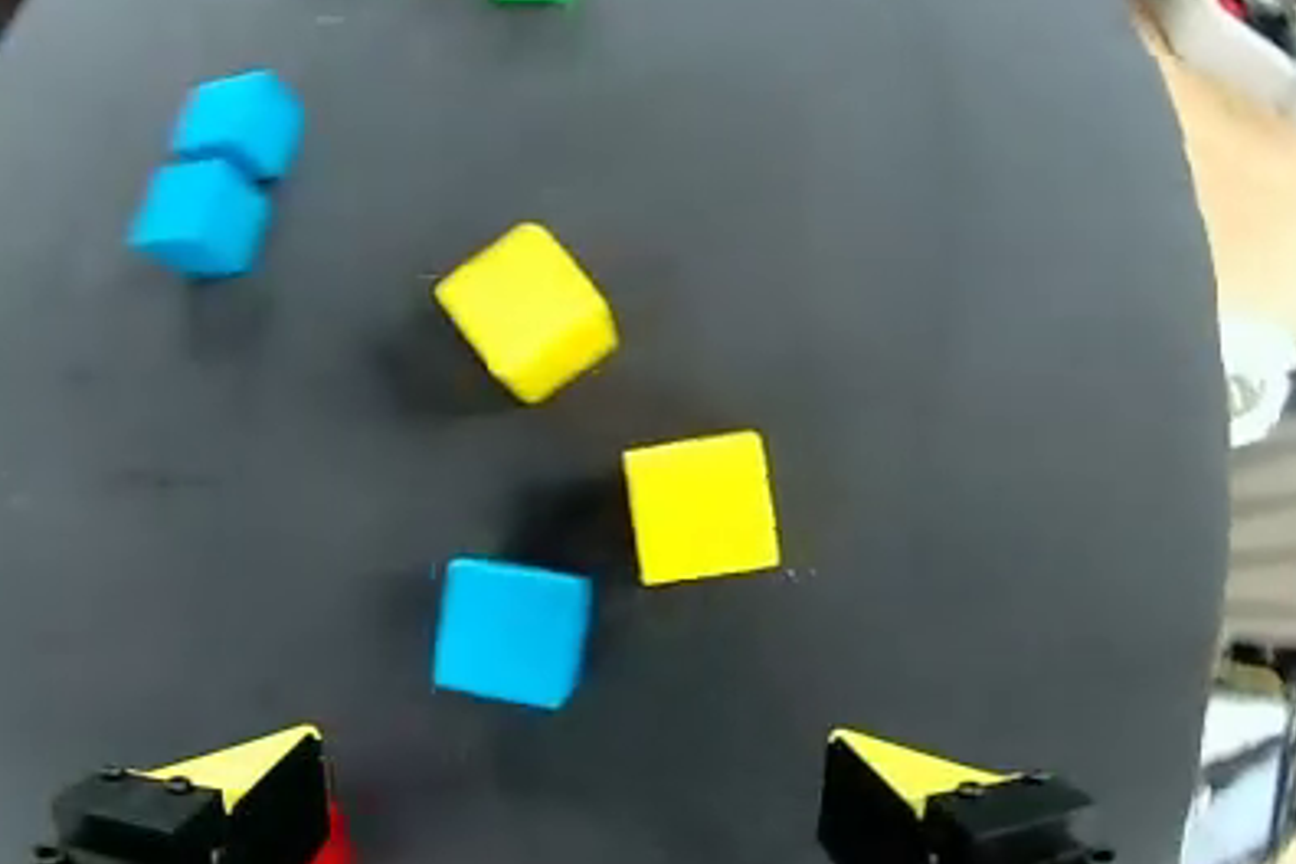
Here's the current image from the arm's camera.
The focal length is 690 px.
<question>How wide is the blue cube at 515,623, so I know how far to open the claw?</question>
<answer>Looks like 3.3 cm.</answer>
